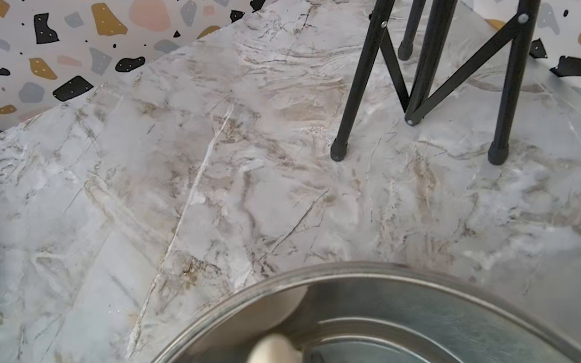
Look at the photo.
20 centimeters — is the spot at pixel (185,301) closer than that to the camera?
no

45 centimeters — is the spot at pixel (456,196) closer than that to the camera?
yes

30 centimeters — is the spot at pixel (319,52) closer than that to the camera?
no

20 centimeters — is the spot at pixel (60,284) closer than that to the camera?
no

20 centimeters — is the spot at pixel (109,333) closer than that to the camera?
no

20 centimeters — is the spot at pixel (538,195) closer than that to the camera?
no

